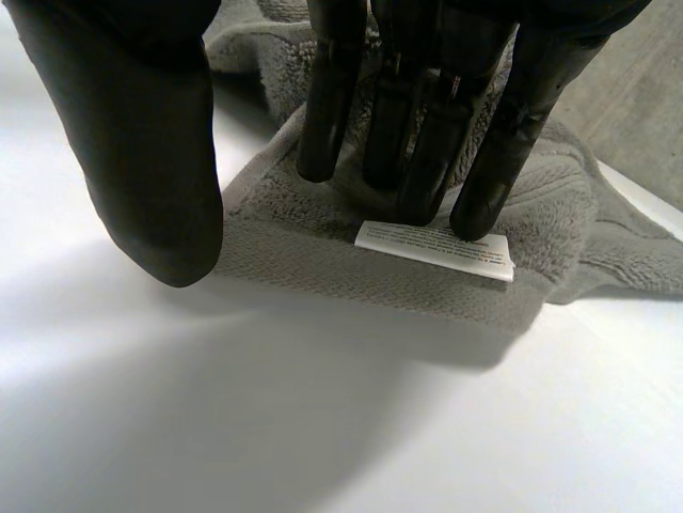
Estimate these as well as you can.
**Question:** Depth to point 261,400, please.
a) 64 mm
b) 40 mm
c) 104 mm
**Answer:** c) 104 mm

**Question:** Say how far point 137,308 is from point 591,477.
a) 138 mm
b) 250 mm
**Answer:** a) 138 mm

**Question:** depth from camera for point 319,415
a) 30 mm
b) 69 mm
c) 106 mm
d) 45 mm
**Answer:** c) 106 mm

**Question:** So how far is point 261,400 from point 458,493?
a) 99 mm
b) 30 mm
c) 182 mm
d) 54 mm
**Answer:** d) 54 mm

